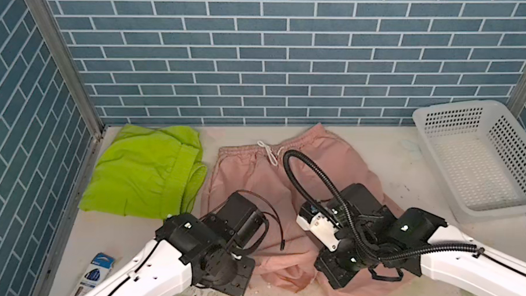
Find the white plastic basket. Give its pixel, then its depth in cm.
(493, 168), 115.8 cm
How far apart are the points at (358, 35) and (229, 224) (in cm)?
65.3
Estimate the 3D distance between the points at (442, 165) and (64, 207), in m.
0.97
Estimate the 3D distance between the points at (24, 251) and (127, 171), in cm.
28.4
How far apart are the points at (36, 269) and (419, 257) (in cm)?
88.5
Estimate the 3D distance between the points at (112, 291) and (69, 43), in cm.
82.7
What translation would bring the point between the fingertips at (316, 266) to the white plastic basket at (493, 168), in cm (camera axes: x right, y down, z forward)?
50.5, -18.3, 34.9
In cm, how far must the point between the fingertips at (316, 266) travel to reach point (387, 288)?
20.8
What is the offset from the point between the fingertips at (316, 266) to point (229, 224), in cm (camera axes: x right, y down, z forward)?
-14.0, -10.7, -19.8
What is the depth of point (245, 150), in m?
1.17
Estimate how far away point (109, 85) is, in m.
1.18
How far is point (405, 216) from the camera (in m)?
0.60
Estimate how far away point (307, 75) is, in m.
1.15
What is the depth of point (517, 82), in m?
1.17
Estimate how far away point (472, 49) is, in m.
1.09
